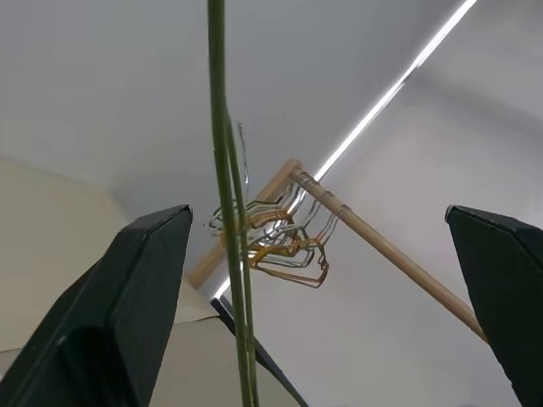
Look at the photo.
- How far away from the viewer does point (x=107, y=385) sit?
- Approximately 68 mm.
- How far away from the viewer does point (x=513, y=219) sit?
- Approximately 86 mm.
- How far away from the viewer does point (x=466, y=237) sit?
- Approximately 97 mm.
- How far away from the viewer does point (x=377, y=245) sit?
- Approximately 738 mm.
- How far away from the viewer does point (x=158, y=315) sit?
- Approximately 82 mm.
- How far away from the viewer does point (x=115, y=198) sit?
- Approximately 864 mm.
